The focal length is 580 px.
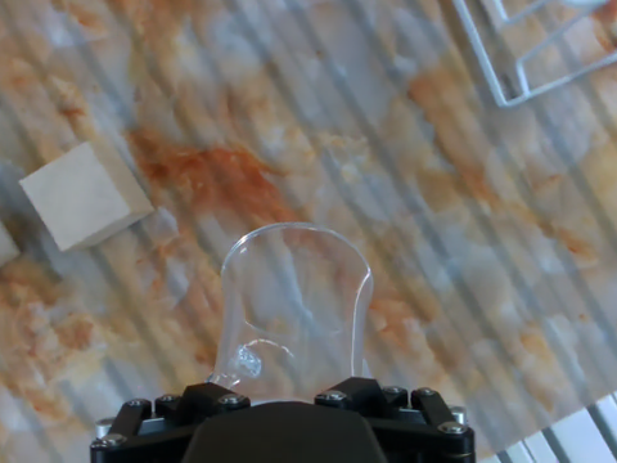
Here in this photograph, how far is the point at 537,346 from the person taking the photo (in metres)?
0.476

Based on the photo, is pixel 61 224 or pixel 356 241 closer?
pixel 61 224

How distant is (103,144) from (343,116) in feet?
0.645

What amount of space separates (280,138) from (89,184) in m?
0.153

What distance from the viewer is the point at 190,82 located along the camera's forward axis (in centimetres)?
47.0

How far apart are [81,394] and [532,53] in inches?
18.05

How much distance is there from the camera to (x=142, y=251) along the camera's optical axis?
1.559ft

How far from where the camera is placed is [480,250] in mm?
473

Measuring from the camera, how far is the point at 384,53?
0.468 metres

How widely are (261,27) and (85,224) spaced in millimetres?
207

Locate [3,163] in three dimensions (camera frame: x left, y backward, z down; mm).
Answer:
(252, -473, -56)

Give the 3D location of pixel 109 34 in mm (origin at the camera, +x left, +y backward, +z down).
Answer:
(161, -468, -160)

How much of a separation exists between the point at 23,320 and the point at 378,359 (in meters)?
0.297

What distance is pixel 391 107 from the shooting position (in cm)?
47.0

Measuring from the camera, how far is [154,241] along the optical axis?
47.5 cm

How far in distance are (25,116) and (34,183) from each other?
91 mm

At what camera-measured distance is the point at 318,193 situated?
0.472 m

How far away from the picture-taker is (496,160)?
1.544 feet

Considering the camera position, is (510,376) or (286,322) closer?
(286,322)

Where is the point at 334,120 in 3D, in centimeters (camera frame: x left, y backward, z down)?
(-2.1, -47.0, -9.0)
